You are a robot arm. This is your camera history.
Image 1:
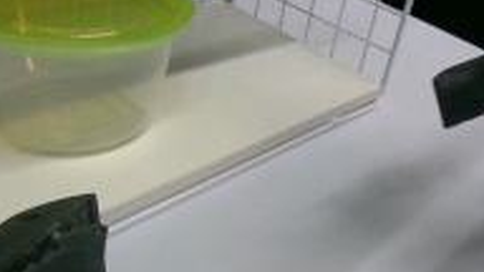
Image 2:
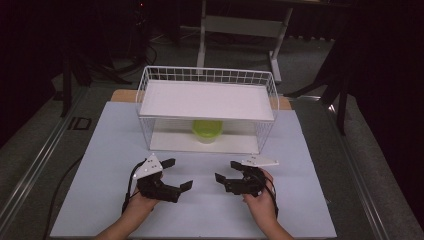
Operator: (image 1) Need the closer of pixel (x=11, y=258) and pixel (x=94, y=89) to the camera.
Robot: Pixel (x=11, y=258)
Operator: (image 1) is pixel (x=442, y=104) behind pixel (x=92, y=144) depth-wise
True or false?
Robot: False
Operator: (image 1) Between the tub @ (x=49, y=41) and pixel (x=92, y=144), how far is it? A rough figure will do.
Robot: 5 centimetres
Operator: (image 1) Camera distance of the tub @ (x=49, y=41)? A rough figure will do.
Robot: 22 centimetres
